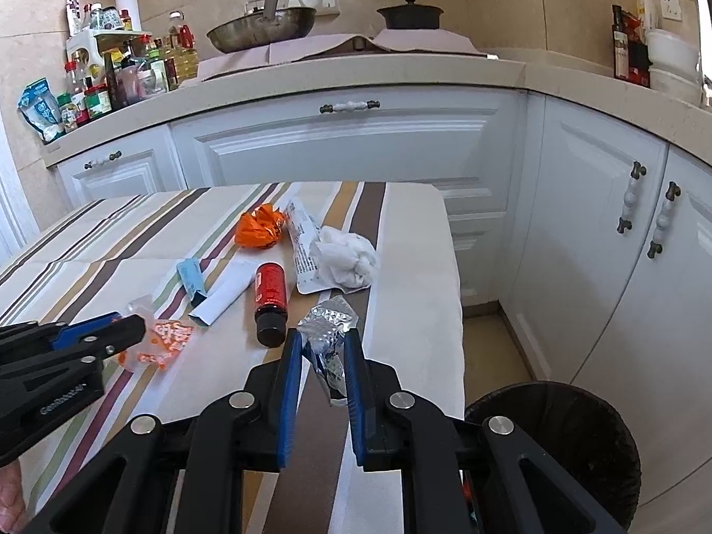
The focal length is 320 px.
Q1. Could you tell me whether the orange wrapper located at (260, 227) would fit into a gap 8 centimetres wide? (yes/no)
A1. Yes

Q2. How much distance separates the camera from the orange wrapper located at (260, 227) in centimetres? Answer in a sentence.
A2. From the viewpoint of this photo, the orange wrapper located at (260, 227) is 29.9 centimetres away.

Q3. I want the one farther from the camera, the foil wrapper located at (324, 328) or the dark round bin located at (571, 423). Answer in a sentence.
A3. Ranking the foil wrapper located at (324, 328) and the dark round bin located at (571, 423) by depth, the farther comes out as the dark round bin.

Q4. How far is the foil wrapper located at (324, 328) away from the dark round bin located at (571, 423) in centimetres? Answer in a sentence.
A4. Going straight from the foil wrapper located at (324, 328) to the dark round bin located at (571, 423) covers 39.4 centimetres.

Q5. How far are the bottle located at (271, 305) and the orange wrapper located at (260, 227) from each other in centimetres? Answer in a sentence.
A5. A straight line from the bottle located at (271, 305) to the orange wrapper located at (260, 227) would be 10.7 centimetres long.

